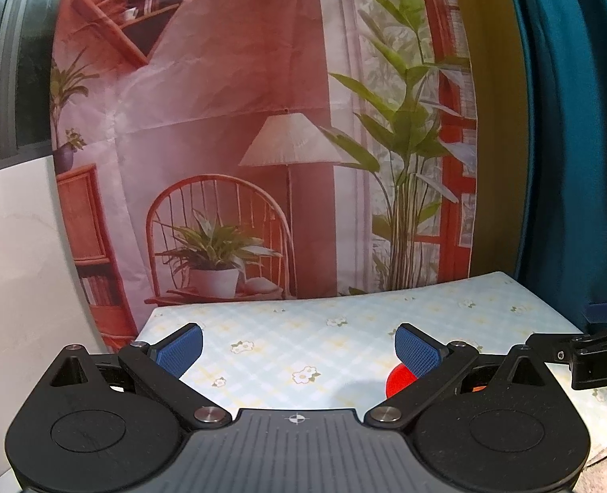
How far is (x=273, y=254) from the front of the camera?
31.03 inches

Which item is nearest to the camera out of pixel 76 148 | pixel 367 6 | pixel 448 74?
pixel 367 6

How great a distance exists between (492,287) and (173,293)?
36.03 inches

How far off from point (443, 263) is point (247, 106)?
0.669m

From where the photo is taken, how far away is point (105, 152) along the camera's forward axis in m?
0.684

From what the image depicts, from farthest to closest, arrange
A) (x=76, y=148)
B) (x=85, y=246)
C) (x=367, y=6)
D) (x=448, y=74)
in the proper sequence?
(x=85, y=246) > (x=76, y=148) > (x=448, y=74) > (x=367, y=6)

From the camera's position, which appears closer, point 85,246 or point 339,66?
point 339,66

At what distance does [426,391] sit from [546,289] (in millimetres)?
796

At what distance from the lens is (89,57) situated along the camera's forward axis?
58.0 cm

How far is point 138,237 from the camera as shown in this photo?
2.535 ft

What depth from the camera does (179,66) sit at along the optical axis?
24.35 inches

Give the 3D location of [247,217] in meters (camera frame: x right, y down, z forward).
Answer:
(-0.144, -0.073, 0.754)

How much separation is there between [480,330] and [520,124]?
669 millimetres

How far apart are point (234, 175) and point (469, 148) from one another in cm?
61.9

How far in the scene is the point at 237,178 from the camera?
2.358 ft

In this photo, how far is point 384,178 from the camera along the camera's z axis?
71.6 centimetres

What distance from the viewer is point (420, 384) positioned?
0.072 meters

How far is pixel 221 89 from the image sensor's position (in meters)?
0.644

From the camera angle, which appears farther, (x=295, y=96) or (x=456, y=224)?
(x=456, y=224)

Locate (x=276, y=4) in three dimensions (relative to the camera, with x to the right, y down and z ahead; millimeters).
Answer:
(-64, -609, 566)

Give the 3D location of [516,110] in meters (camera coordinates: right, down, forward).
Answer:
(0.673, -0.436, 0.691)

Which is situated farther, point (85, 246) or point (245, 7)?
point (85, 246)

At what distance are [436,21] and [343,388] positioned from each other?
883 millimetres
